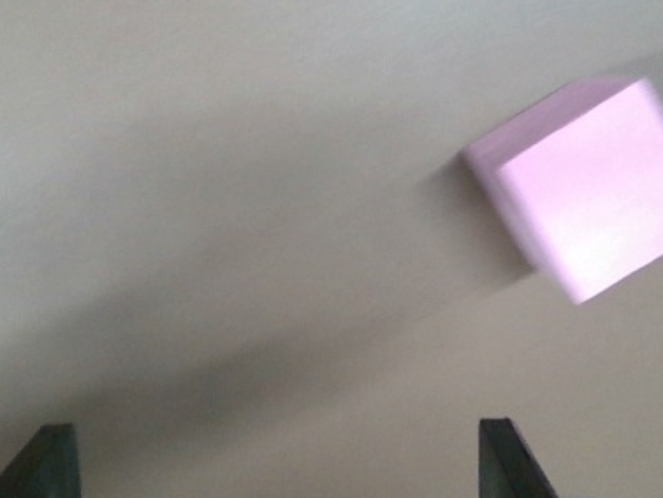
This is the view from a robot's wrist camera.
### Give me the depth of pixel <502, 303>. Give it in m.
0.320 m

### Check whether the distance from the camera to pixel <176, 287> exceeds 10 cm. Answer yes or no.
yes

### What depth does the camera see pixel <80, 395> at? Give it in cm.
32.9 cm

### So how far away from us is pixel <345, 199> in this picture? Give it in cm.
30.5 cm

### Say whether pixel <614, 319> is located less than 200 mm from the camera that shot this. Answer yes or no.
no

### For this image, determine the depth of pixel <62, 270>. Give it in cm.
31.2 cm

